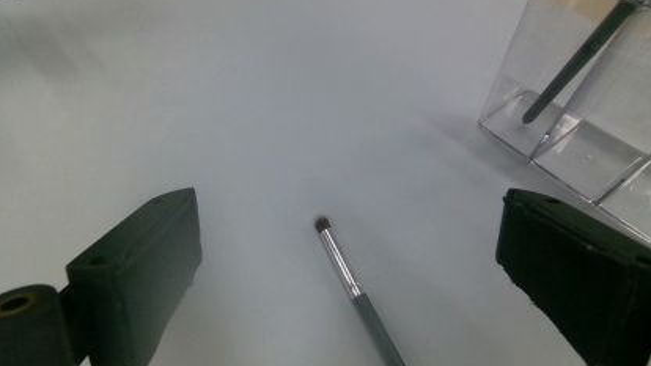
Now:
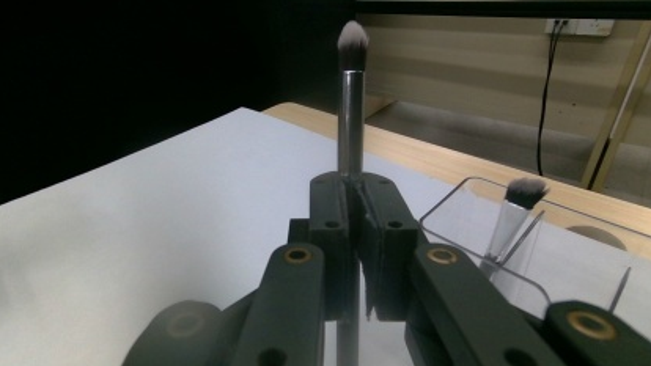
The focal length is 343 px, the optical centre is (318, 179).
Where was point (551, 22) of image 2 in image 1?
out of view
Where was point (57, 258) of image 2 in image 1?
[113, 34]
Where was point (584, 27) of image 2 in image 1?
out of view
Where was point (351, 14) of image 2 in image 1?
out of view
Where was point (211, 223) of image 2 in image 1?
[269, 15]
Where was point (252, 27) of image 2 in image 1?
out of view
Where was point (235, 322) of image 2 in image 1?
on the gripper
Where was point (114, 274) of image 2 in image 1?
[173, 51]
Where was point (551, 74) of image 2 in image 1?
out of view
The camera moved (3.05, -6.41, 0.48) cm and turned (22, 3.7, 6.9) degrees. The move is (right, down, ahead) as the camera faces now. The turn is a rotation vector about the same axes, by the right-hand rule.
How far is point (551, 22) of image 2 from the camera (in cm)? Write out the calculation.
In image 1: out of view, so can't triangulate
Depth: about 107.8 cm
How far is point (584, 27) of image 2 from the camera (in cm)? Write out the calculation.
In image 1: out of view, so can't triangulate
Depth: about 102.8 cm
